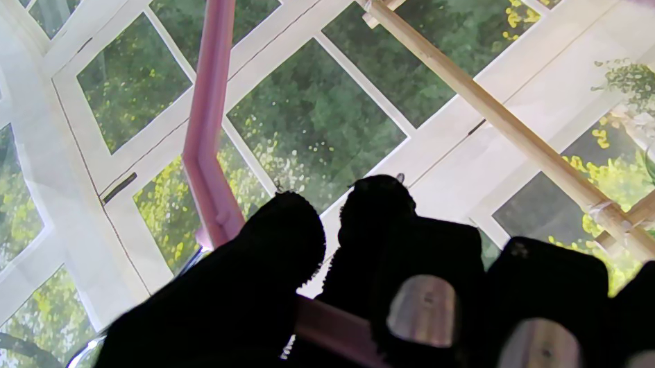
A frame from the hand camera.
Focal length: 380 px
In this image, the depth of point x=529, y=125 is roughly 42 centimeters.
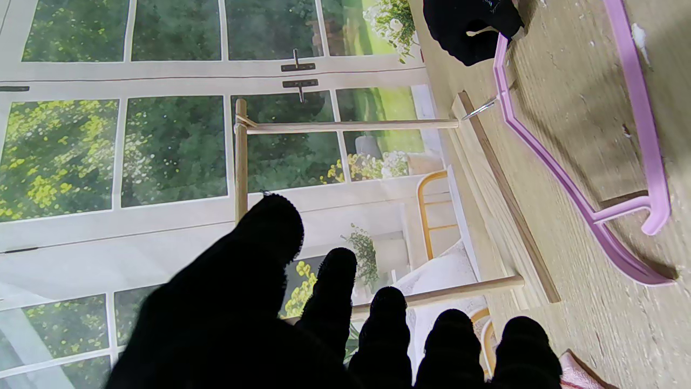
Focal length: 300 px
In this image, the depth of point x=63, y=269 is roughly 48 centimeters.
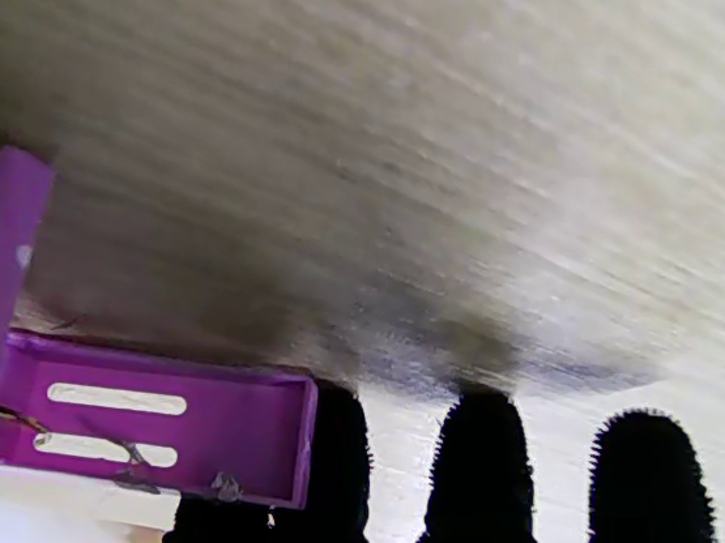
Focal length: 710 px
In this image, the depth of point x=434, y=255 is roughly 10 centimeters.
